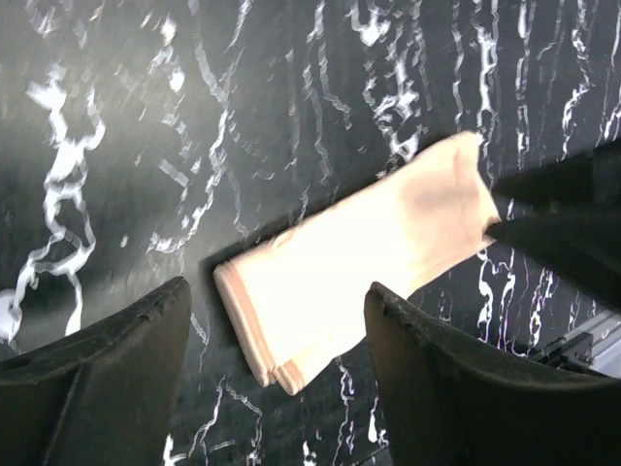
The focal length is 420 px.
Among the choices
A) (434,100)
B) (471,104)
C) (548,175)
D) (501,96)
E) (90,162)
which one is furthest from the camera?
(501,96)

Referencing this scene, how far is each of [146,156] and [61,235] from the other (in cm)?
5.2

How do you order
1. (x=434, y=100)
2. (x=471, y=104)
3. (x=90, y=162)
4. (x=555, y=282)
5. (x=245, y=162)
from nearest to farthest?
(x=90, y=162)
(x=245, y=162)
(x=434, y=100)
(x=471, y=104)
(x=555, y=282)

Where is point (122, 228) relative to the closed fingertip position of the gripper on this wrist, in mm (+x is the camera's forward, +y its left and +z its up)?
(46, 77, 21)

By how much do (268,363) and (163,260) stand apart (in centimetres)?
7.9

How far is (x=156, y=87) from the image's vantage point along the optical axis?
0.635ft

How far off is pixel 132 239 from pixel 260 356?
3.60 inches

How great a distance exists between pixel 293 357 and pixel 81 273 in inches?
4.69

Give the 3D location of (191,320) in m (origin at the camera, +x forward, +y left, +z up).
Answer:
(0.224, 0.065, -0.048)

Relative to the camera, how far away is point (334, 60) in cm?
25.5

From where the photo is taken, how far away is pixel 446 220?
32.5 cm

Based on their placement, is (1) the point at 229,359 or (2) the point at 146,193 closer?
(2) the point at 146,193

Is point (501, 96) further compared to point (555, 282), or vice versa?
point (555, 282)

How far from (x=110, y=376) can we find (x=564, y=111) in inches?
19.42

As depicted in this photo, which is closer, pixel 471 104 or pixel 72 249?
pixel 72 249

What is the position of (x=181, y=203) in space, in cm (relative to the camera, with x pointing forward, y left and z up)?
(21.0, 6.6, 1.5)

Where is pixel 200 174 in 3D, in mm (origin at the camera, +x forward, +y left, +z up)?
(214, 57, 30)

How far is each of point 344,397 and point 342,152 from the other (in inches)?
6.97

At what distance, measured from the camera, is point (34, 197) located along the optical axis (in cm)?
17.0

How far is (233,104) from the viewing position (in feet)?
0.72

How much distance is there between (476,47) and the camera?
33.7 centimetres

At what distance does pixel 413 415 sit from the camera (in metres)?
0.09

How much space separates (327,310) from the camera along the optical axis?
0.827 ft

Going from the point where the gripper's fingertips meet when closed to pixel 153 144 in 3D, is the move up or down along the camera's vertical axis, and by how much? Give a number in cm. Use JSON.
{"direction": "up", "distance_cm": 6.2}

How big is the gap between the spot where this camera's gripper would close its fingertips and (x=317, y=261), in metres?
0.10

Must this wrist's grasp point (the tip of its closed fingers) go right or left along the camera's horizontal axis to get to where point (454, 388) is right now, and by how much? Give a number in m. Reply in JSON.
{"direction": "right", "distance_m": 0.037}

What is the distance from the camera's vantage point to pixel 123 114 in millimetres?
186
